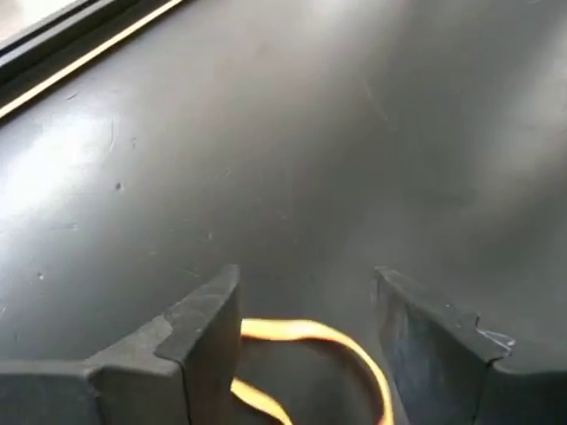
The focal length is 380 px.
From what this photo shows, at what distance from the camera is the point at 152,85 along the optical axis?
215 mm

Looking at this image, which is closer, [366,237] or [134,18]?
[366,237]

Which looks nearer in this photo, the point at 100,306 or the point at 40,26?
the point at 100,306

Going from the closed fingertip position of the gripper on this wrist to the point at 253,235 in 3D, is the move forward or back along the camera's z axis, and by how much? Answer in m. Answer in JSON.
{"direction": "forward", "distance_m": 0.055}

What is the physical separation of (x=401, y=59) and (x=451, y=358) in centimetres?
19.4

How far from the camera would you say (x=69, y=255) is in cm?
16.2

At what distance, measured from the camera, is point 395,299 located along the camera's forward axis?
89mm

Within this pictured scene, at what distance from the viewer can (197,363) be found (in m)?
0.06

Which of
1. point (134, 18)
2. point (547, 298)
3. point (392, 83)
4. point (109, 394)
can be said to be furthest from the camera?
point (134, 18)

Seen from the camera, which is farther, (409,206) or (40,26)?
(40,26)

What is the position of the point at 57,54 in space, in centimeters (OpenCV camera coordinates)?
(-13.6, -9.5, 22.5)

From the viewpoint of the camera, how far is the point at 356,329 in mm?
144

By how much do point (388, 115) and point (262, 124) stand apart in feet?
0.21

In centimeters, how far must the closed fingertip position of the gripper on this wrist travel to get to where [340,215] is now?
6.5

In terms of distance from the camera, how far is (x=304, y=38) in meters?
0.23

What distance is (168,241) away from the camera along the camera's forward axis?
16.4 cm

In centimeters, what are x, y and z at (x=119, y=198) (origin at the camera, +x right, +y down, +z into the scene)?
(-7.6, -0.6, 17.6)

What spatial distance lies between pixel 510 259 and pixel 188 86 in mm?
180

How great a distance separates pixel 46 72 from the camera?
21.9cm

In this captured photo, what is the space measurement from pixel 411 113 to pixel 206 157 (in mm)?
107

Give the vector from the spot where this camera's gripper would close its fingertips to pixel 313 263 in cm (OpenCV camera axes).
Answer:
(0.5, 0.1, 4.8)

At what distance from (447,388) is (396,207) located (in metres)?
0.11

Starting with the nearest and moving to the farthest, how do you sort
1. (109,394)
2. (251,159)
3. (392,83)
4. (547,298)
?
1. (109,394)
2. (547,298)
3. (251,159)
4. (392,83)

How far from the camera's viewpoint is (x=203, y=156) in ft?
0.61

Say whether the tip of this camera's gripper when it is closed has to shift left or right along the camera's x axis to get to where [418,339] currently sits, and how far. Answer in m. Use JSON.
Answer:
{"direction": "right", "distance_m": 0.021}

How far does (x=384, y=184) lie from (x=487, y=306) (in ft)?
0.21

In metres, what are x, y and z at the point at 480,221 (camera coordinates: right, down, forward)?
(0.085, 0.004, 0.167)
